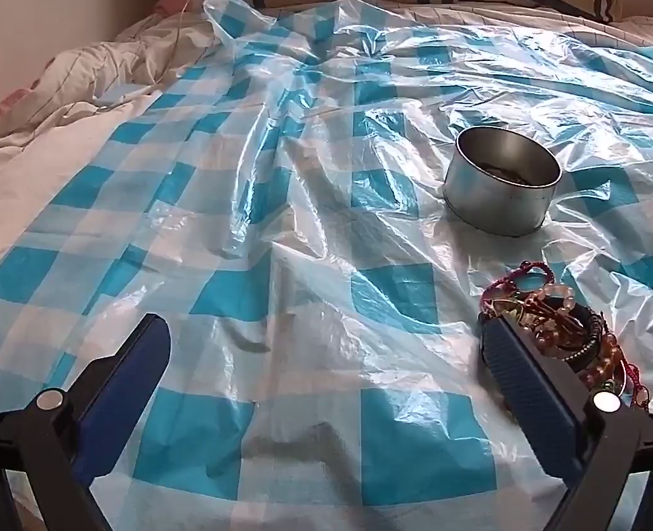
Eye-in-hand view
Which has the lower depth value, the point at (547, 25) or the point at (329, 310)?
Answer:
The point at (329, 310).
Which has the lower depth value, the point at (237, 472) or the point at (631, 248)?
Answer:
The point at (237, 472).
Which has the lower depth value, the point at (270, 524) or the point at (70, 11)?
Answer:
The point at (270, 524).
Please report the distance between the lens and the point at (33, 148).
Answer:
36.8 centimetres.
